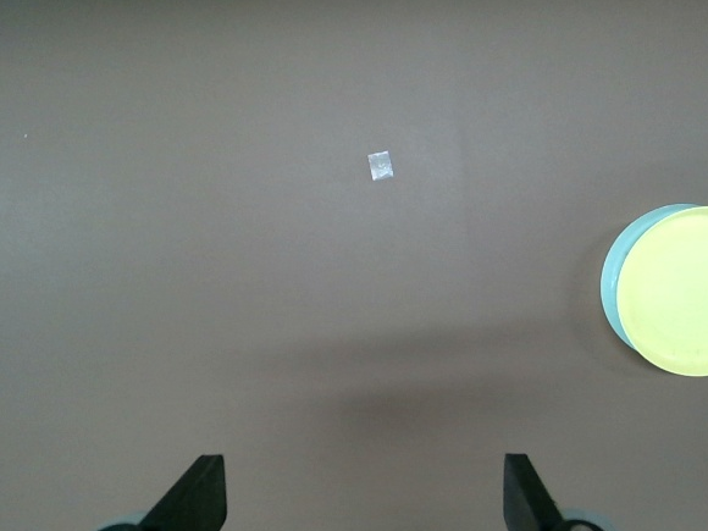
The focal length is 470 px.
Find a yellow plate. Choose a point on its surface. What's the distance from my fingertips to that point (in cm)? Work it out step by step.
Where the fingertips would meet: pixel (364, 464), depth ≈ 16.4 cm
Yellow plate: pixel (698, 292), depth ≈ 50.9 cm
Forward = object depth − fingertip depth = 50.9 − 16.4 = 34.5 cm
Right of the fingertips ≈ 34.0 cm
Down from the fingertips ≈ -5.5 cm
Distance = √(forward² + right² + down²) = √(34.5² + 34.0² + (-5.5)²) = 48.7 cm
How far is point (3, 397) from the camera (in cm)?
58.6
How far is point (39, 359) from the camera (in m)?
0.579
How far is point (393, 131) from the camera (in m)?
0.531
